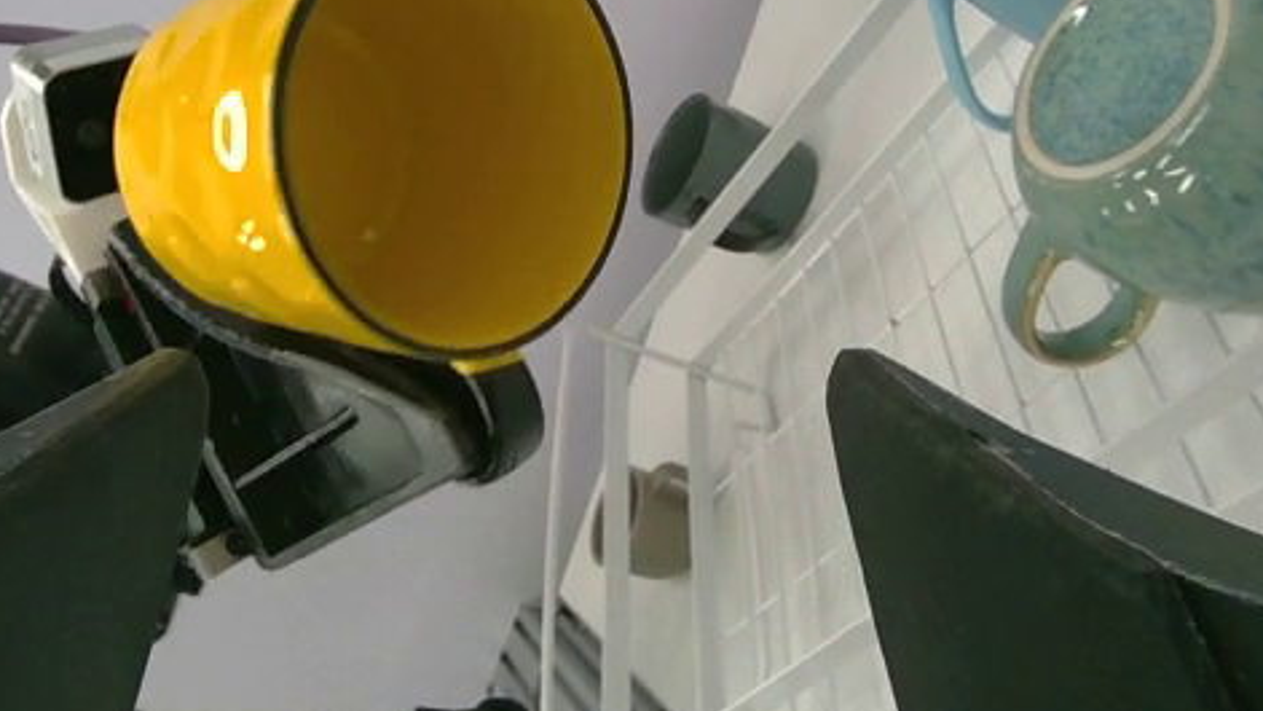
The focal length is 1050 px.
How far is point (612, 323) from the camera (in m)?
0.917
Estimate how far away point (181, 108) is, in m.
0.204
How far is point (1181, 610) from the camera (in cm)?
7.0
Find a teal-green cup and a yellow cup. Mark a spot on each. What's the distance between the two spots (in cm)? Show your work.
Teal-green cup: pixel (1205, 132), depth ≈ 26.1 cm
Yellow cup: pixel (371, 140), depth ≈ 25.9 cm
Gap in the image plane ≈ 20.8 cm
Depth gap = 26.1 - 25.9 = 0.2 cm
Total distance = sqrt(gap in the image plane^2 + depth gap^2) = sqrt(20.8^2 + 0.2^2) = 20.8 cm
